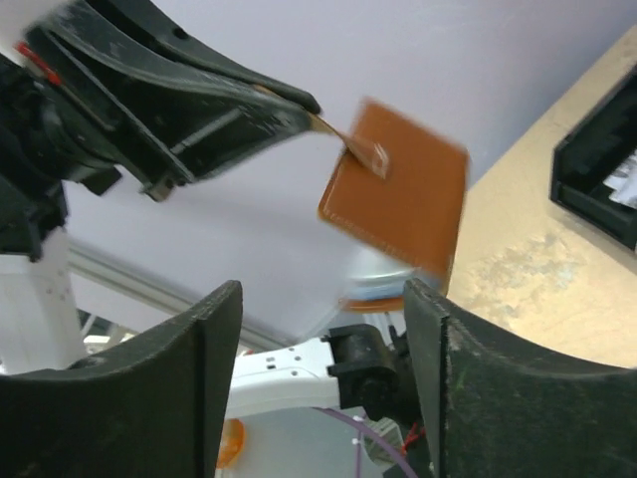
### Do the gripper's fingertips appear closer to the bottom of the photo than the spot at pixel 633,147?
Yes.

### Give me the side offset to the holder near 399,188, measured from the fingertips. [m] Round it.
Right by 0.04m.

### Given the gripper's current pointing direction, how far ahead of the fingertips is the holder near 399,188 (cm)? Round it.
7cm.

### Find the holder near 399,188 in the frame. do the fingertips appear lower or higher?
Lower.

